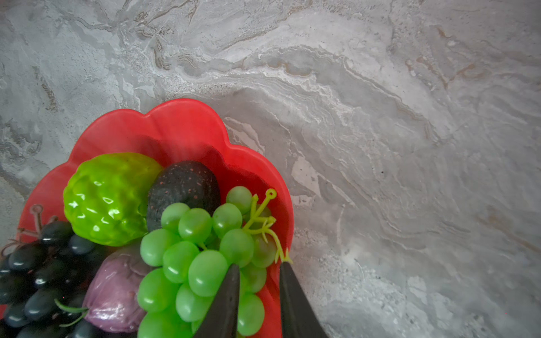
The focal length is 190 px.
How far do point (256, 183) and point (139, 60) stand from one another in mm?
247

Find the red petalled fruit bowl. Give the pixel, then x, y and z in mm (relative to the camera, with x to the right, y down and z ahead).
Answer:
(175,125), at (-73, -34, 169)

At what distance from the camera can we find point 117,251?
149 mm

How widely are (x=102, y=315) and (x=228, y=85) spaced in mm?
213

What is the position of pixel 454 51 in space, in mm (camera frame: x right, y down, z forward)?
(175, -95, 167)

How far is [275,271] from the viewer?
11.9cm

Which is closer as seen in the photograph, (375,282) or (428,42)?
(375,282)

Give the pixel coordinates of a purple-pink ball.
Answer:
(114, 292)

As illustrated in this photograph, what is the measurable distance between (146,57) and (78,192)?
201mm

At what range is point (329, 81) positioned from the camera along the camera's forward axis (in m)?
0.19

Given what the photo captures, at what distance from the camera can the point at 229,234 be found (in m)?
0.10

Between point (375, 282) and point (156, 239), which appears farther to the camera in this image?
point (375, 282)

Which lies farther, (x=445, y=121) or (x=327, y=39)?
(x=327, y=39)

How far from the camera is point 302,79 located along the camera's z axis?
19.5cm

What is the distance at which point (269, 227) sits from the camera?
0.12 metres

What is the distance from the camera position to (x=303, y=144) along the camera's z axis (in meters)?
0.18

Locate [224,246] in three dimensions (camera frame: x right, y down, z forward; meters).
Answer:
(-0.017, 0.040, 0.099)

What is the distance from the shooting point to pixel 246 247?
0.10 metres

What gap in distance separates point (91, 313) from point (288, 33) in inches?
11.40
